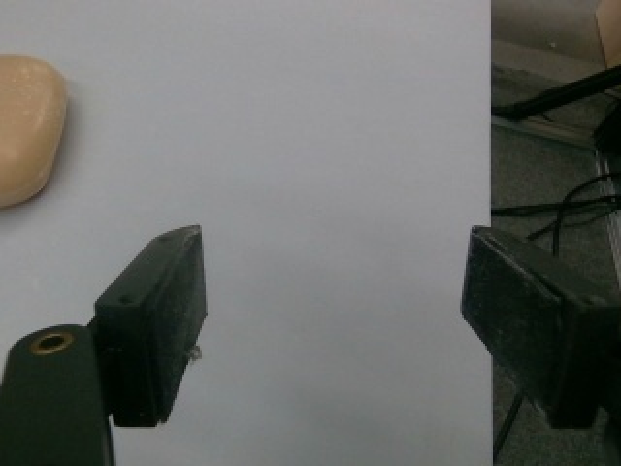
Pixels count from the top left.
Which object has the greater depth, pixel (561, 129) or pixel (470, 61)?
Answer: Pixel (561, 129) sits farther back.
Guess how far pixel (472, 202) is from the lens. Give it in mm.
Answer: The camera is 208 mm from pixel (472, 202).
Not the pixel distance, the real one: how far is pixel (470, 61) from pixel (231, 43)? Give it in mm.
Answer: roughly 153 mm
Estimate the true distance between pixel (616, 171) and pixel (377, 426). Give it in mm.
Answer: The distance is about 1372 mm.
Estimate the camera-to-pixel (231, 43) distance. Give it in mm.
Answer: I'd say 262 mm.
